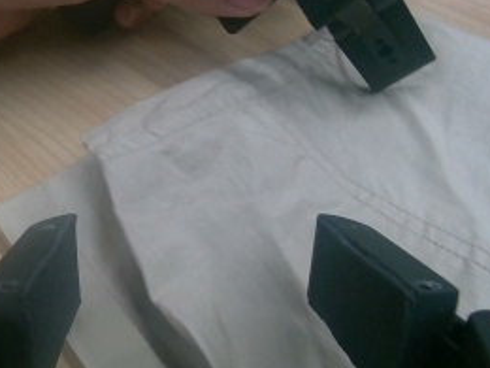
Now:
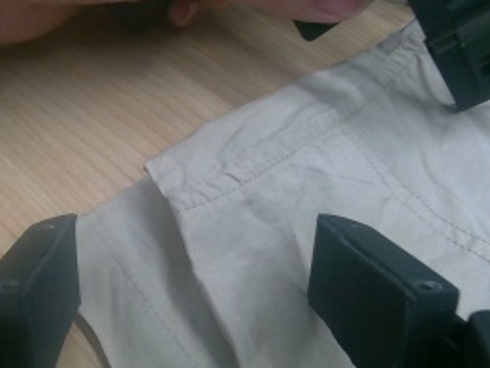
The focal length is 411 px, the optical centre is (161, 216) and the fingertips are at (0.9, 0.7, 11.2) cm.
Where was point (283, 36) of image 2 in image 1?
[223, 34]
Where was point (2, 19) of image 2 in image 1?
out of view
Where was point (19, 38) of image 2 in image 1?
out of view
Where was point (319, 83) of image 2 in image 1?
[242, 68]
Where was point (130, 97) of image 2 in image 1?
[83, 90]
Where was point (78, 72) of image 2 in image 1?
[37, 71]
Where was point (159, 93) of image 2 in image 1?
[107, 86]
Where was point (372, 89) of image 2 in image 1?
[292, 74]
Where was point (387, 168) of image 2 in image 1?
[301, 134]
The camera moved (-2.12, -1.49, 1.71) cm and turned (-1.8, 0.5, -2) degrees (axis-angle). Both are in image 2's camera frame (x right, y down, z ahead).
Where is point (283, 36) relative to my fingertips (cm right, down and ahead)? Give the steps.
Same point in image 1: (223, 34)
Lens distortion: small
With the camera's turn undone = (223, 34) rotated by (1.8, -0.5, 2) degrees = (227, 21)
Shift in x = 227 - 283 = -56 px
Pixels from centre = 227 - 161 = 66 px
Depth = (focal length * move right - pixels from centre * move ahead) / shift = (411 * (-2.12) - 66 * 1.71) / (-56) = (-871.32 - 112.86) / (-56) = -984.18 / (-56) = 17.6 cm
Right of the camera = (x - centre x) * depth / focal length = (283 - 161) * 17.6 / 411 = 5.2 cm
Down from the camera = (y - centre y) * depth / focal length = (36 - 216) * 17.6 / 411 = -7.7 cm
Offset = (right, down, depth) - fingertips = (5.2, -7.7, 17.6) - (0.9, 0.7, 11.2) = (4.3, -8.4, 6.4) cm
Between the fingers? no
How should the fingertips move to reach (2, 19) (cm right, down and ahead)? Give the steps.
Same point in image 1: out of view, so can't triangulate
Estimated depth ~ 13.0 cm
Right of the camera = (x - centre x) * depth / focal length = (2 - 161) * 13.0 / 411 = -5.0 cm
Down from the camera = (y - centre y) * depth / focal length = (19 - 216) * 13.0 / 411 = -6.2 cm
Offset = (right, down, depth) - fingertips = (-5.0, -6.2, 13.0) - (0.9, 0.7, 11.2) = (-5.9, -6.9, 1.8) cm
Between the fingers? no
